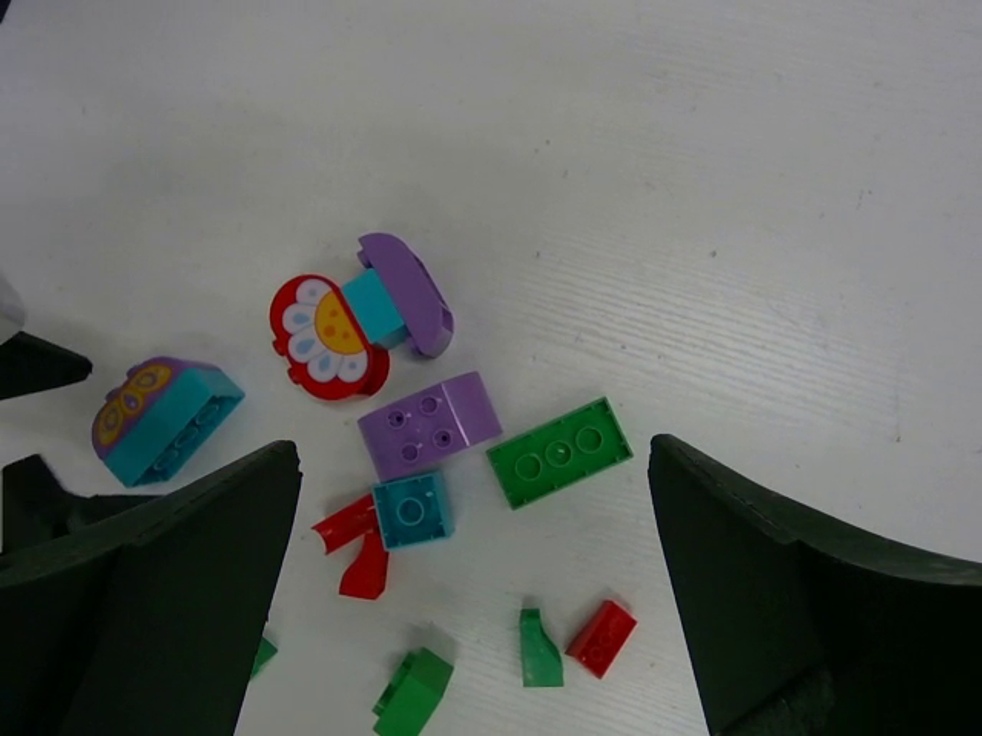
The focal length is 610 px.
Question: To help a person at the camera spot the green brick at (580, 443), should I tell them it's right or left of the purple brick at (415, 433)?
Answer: right

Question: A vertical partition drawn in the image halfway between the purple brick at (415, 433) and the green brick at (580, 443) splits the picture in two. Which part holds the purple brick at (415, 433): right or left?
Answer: left

